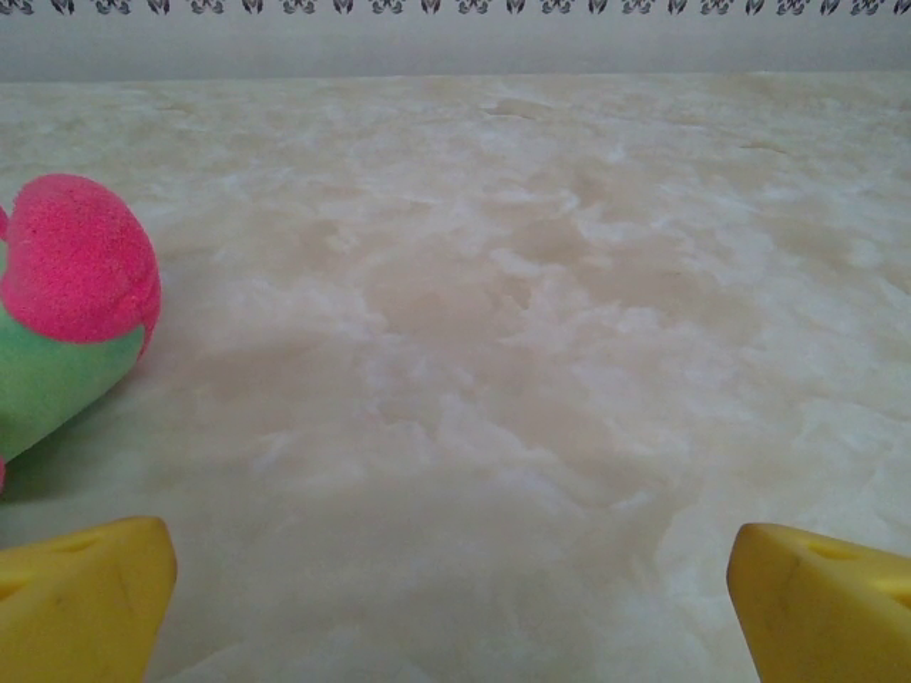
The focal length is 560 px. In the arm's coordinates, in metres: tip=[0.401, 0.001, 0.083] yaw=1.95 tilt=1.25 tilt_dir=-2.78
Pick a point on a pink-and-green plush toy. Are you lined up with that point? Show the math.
Pink-and-green plush toy: pixel (71, 299)
Where the gripper would land if lowered vertically: (433, 672)
Error right in the picture ~ -0.101 m
Error up in the picture ~ 0.070 m
Picture right, in the arm's axes = (cos(yaw), sin(yaw)) = (cos(1.95), sin(1.95)) = (-0.370, 0.929)
Picture up, in the arm's axes = (-sin(yaw), cos(yaw)) = (-0.929, -0.370)
Move = error right * picture right + error up * picture up = -0.101 * (-0.370, 0.929) + 0.070 * (-0.929, -0.370) = (-0.028, -0.120) m
Target = tip + move = (0.401, 0.001) + (-0.028, -0.120) = (0.373, -0.119) m
Distance to move = sqrt((-0.028)**2 + (-0.120)**2) = 0.123 m
Lined up (within 0.02 m)? 0.123 >= 0.02, so no
